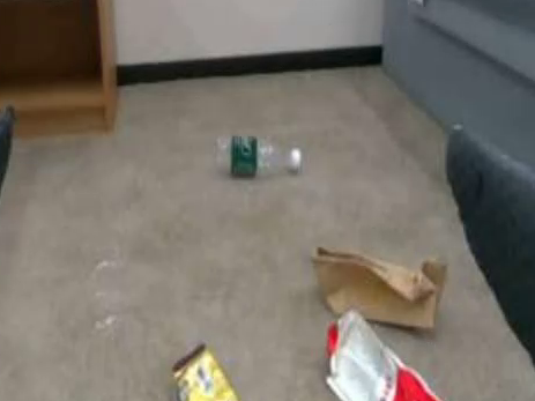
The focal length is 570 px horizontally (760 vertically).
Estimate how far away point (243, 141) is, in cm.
119.8
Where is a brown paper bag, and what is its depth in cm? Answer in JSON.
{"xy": [392, 294], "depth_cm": 79.1}
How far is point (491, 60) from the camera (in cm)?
111.0
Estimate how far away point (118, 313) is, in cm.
86.9
